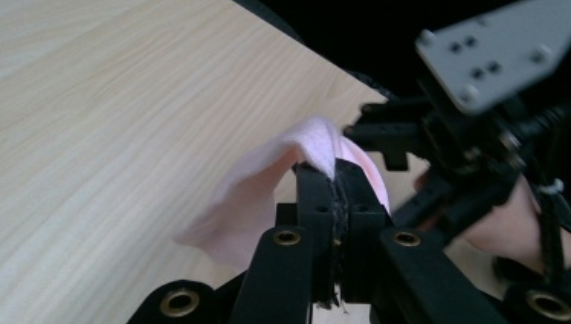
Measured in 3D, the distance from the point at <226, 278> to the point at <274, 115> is 0.17 m.
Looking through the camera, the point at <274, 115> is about 0.34 m away.
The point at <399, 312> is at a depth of 0.07 m.
